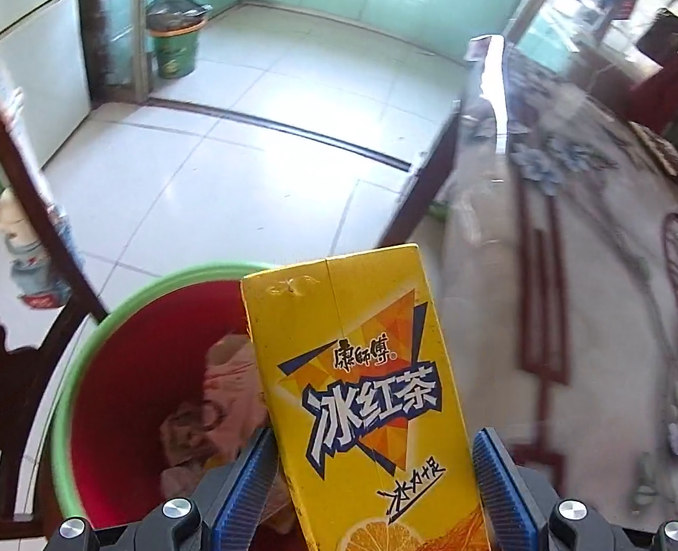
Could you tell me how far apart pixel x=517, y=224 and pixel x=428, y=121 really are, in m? 1.584 m
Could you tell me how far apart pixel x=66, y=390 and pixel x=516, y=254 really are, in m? 0.320 m
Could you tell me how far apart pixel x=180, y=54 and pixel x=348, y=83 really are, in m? 0.801 m
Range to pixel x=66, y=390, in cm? 20.1 cm
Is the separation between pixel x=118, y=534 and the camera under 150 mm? yep
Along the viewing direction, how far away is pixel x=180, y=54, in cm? 140.2 cm
